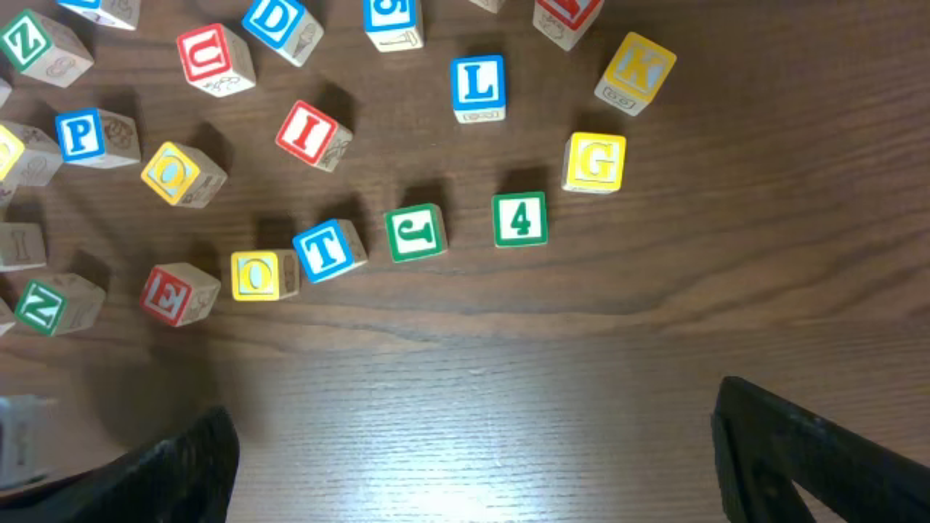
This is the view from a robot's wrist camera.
The gripper won't move. Which way, right or left in this image, does the wooden block near [211, 45] have to travel to get in line with it?
A: right
B: left
A
In the photo, does the cube near [182, 289] need to be moved right or left to come in line with the stationary gripper?
A: left
B: right
B
Down or up in the picture: which way must the cube near [182, 289] go to end up at the wooden block near [211, 45]?
A: up
B: down
A
